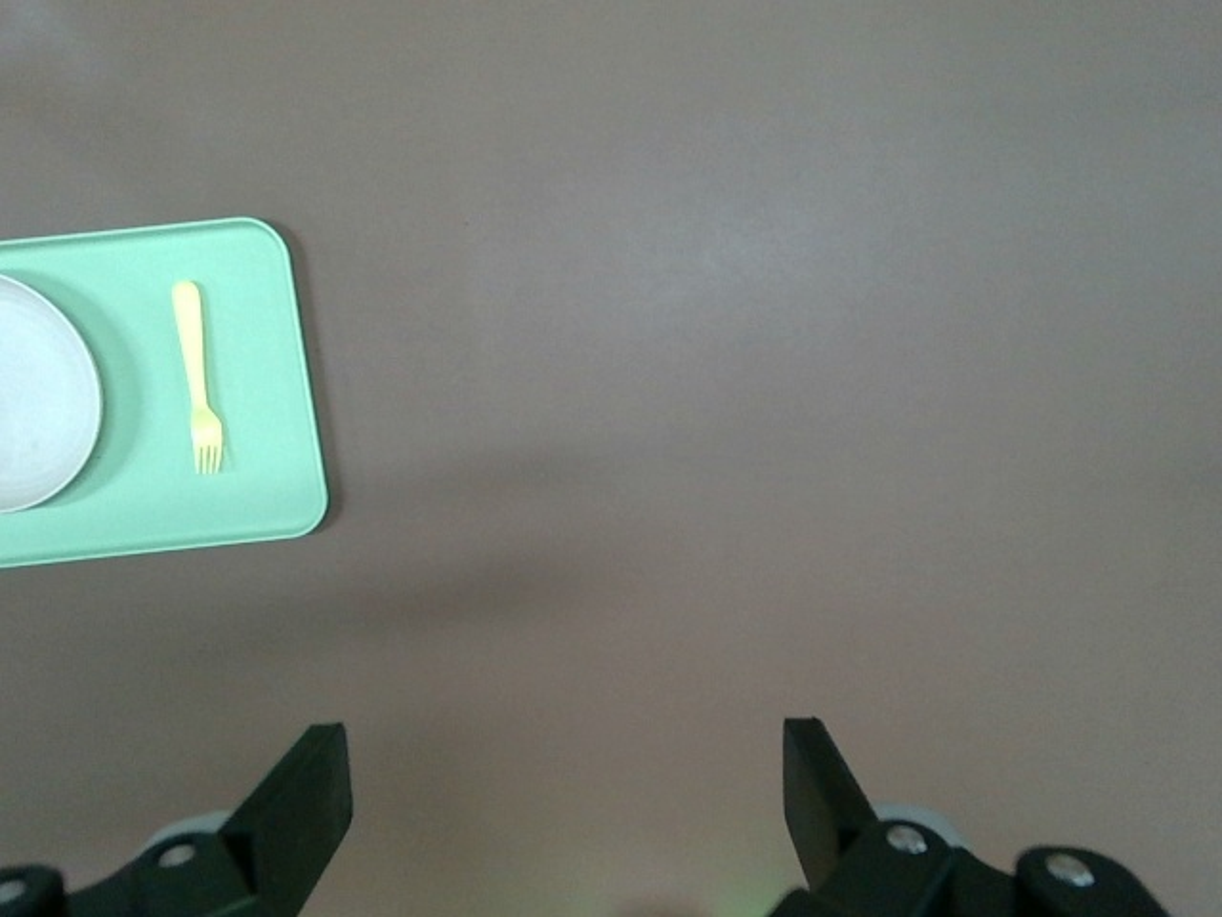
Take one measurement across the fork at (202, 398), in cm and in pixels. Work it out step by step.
Actual size ~ 15.9 cm
Edge pixels: (186, 280), (212, 472)
Size in pixels = sqrt((212 - 186)**2 + (472 - 280)**2) = 194 px
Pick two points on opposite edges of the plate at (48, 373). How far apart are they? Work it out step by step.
Actual size ~ 16.0 cm
Edge pixels: (50, 302), (50, 495)
Size in pixels = 495 - 302 = 193 px
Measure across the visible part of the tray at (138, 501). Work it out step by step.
Actual size ~ 26.7 cm
Edge pixels: (132, 230), (165, 549)
Size in pixels = sqrt((165 - 132)**2 + (549 - 230)**2) = 321 px
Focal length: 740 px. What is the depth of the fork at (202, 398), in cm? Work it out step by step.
Distance from the camera = focal length * actual size / size in pixels = 740 * 15.9 / 194 = 60.6 cm
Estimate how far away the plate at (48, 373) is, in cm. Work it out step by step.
Distance from the camera = focal length * actual size / size in pixels = 740 * 16.0 / 193 = 61.3 cm
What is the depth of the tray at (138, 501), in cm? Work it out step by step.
Distance from the camera = focal length * actual size / size in pixels = 740 * 26.7 / 321 = 61.6 cm
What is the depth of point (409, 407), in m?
0.62
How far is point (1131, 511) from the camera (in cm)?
64.6
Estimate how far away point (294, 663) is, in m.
0.66
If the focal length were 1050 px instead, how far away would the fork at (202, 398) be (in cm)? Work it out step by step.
Distance from the camera = focal length * actual size / size in pixels = 1050 * 15.9 / 194 = 86.1 cm
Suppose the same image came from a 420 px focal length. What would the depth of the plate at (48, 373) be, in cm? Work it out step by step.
Distance from the camera = focal length * actual size / size in pixels = 420 * 16.0 / 193 = 34.8 cm
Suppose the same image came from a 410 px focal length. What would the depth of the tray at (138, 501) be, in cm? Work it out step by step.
Distance from the camera = focal length * actual size / size in pixels = 410 * 26.7 / 321 = 34.1 cm
